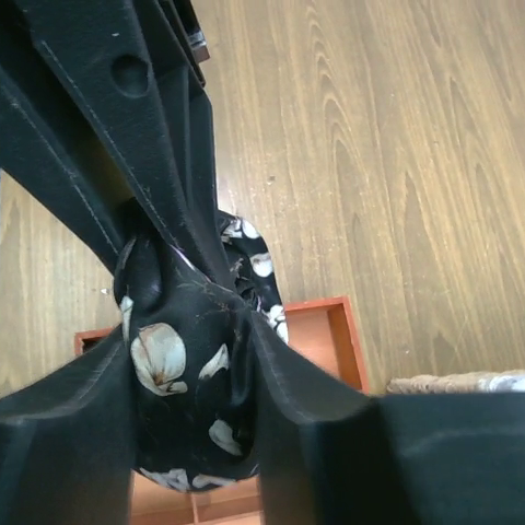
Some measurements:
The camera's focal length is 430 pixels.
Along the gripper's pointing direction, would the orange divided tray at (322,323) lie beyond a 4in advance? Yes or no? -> yes
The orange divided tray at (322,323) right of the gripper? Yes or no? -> yes
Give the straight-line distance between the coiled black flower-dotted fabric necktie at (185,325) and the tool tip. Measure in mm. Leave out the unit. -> 39
